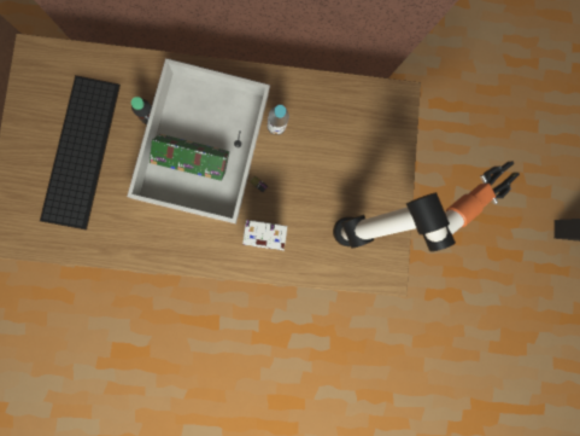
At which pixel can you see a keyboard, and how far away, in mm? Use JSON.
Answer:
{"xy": [80, 152], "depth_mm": 1075}

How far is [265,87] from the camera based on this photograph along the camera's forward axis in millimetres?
1082

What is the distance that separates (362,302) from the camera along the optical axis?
1.888m

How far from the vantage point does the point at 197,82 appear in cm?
113.4

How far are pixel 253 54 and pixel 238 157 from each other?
537 millimetres

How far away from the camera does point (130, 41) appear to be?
1412 millimetres

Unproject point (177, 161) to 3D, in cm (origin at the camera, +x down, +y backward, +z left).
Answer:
(-15.6, -104.9, 30.8)

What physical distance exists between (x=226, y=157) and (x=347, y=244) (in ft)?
1.388

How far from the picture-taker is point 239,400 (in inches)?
71.15

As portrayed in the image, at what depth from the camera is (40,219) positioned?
1.059 metres

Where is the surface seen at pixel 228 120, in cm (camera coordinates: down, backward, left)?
(-29.2, -113.9, 18.3)

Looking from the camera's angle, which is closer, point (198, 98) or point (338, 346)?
point (198, 98)

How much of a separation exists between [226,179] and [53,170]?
19.20 inches

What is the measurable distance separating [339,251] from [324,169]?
247mm

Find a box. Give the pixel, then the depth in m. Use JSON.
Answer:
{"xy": [264, 234], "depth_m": 0.961}

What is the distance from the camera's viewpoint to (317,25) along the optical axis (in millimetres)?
1215

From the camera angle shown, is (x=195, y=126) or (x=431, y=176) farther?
(x=431, y=176)

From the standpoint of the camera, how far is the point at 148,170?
1.107m

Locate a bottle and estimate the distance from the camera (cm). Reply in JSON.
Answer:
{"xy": [277, 120], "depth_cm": 103.4}
